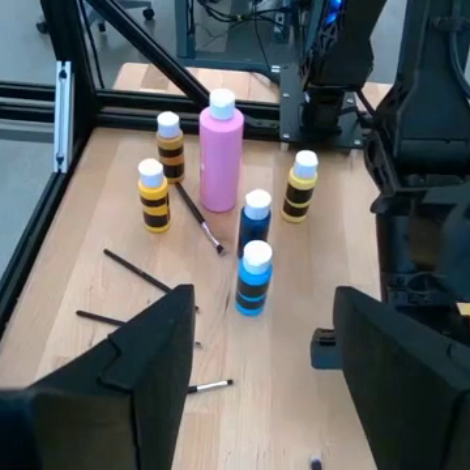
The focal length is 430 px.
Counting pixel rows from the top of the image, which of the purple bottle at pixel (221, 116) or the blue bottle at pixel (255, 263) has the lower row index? the purple bottle
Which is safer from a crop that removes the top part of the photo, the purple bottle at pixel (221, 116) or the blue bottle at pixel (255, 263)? the blue bottle
